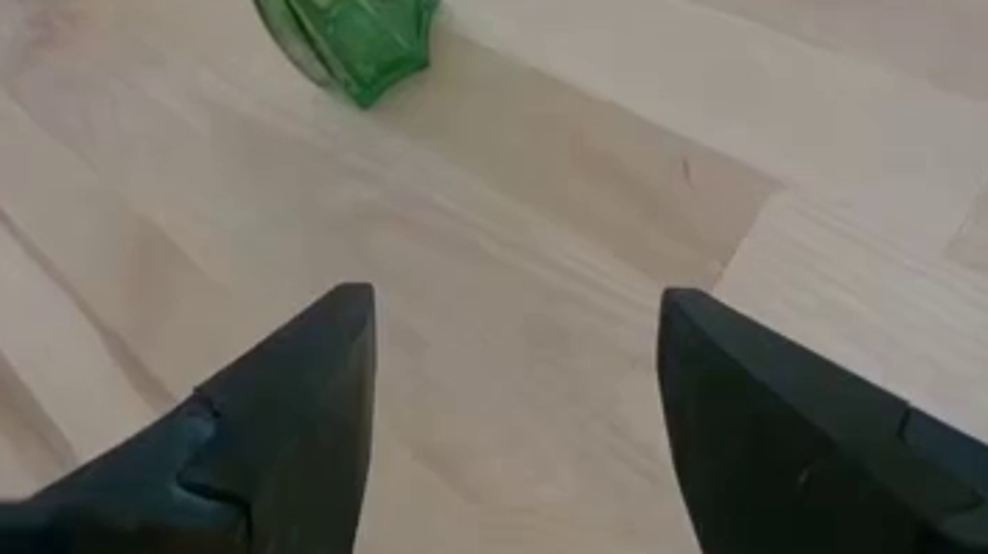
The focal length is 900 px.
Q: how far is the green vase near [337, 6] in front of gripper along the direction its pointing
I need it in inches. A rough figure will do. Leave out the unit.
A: 10
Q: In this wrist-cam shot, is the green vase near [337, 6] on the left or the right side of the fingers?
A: left
